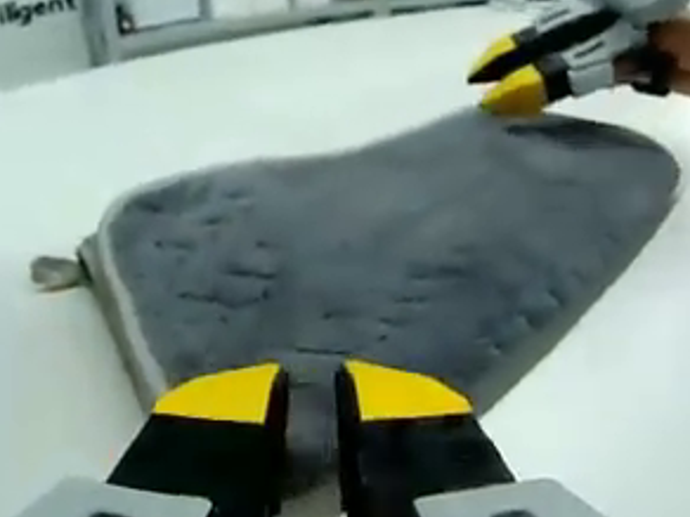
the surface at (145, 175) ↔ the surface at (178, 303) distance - 8.6 inches
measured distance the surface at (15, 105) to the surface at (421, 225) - 30.2 inches
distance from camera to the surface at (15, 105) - 26.7 inches
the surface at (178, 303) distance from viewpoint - 7.5 inches
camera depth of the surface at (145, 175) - 14.6 inches
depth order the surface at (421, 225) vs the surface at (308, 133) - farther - the surface at (308, 133)
